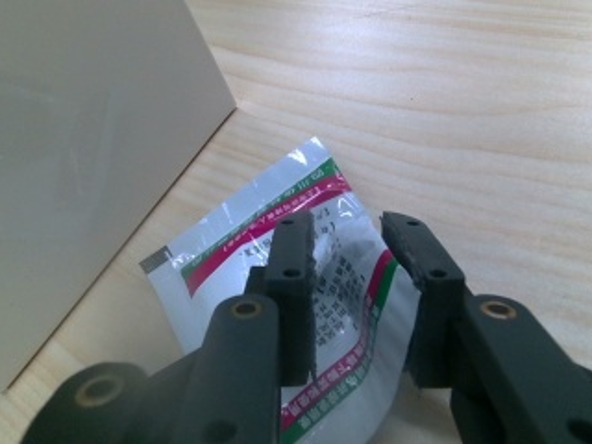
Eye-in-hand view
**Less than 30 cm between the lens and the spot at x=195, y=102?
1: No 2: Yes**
2

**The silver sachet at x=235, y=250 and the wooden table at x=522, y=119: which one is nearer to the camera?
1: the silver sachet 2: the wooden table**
1

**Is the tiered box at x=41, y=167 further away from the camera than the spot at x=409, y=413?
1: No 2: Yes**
2

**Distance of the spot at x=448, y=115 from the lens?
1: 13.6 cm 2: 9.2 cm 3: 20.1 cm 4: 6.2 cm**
1

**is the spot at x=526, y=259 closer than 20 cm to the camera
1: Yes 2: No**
1

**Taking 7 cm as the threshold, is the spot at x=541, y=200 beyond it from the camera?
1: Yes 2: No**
1

